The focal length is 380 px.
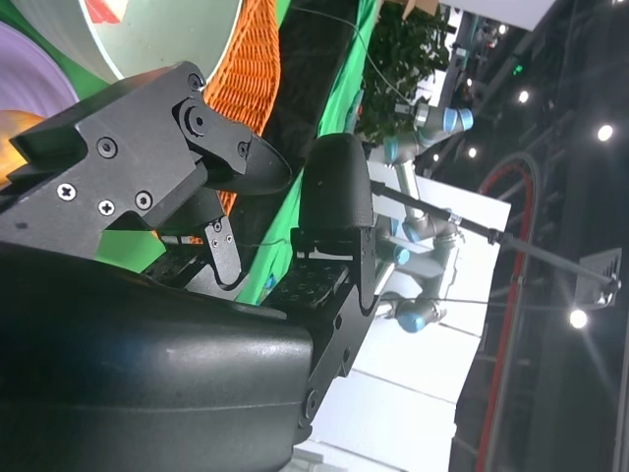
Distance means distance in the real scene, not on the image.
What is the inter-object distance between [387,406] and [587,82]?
3.62 meters

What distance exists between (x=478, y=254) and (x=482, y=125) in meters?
3.78

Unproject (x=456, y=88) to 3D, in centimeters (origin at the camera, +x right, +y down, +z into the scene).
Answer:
(180.0, -193.8, 502.9)

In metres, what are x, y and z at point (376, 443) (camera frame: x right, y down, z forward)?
(0.269, 1.005, 1.818)

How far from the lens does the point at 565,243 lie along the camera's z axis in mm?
3380

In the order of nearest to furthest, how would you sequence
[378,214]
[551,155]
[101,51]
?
[101,51]
[378,214]
[551,155]

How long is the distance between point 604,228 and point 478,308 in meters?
1.81

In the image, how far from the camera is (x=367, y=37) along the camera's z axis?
1286 mm

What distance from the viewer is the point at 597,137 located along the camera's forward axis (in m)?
3.29

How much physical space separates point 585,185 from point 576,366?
1.53 metres

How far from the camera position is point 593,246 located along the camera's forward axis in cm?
303.5

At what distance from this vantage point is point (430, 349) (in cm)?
195.6

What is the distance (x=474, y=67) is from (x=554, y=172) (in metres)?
2.02

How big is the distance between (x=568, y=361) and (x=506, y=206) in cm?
189.2

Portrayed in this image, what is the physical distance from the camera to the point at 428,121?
1.26 m

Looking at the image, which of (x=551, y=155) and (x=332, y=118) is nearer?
(x=332, y=118)

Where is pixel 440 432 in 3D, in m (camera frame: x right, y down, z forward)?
(0.591, 0.973, 1.863)

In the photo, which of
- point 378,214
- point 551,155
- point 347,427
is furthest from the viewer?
point 551,155

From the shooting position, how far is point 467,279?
1996mm

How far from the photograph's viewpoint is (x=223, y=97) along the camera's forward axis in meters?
0.50

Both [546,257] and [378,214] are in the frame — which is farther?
[378,214]

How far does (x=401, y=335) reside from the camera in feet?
6.48

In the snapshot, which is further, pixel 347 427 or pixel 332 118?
pixel 347 427
